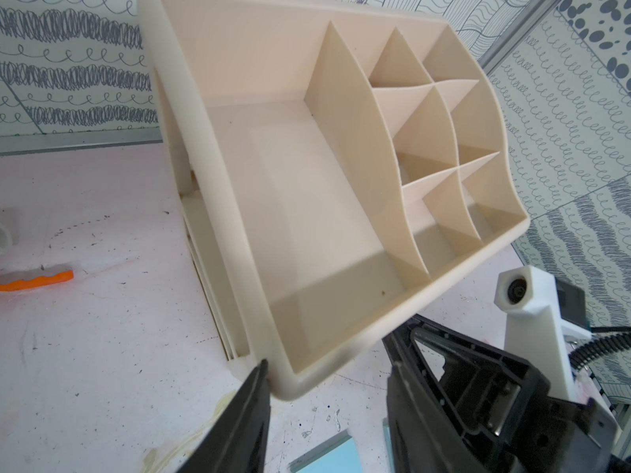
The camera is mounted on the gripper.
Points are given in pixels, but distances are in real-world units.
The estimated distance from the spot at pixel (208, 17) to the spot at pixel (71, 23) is 25.9 cm.
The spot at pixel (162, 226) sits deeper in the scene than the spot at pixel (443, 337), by 19.1 cm.
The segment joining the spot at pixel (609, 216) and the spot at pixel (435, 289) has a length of 60.8 cm.
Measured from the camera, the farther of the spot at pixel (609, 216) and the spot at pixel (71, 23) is the spot at pixel (609, 216).
